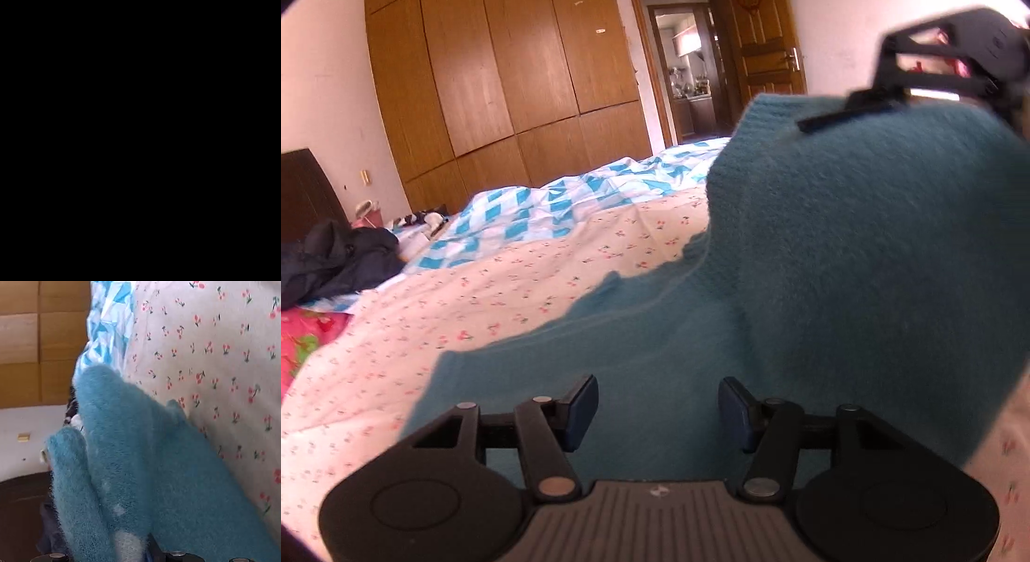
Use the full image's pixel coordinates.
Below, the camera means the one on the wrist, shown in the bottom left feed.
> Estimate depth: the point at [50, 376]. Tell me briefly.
Estimated at 233 cm.
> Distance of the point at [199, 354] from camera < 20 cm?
Nope
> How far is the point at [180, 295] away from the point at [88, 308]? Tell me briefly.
Around 197 cm.
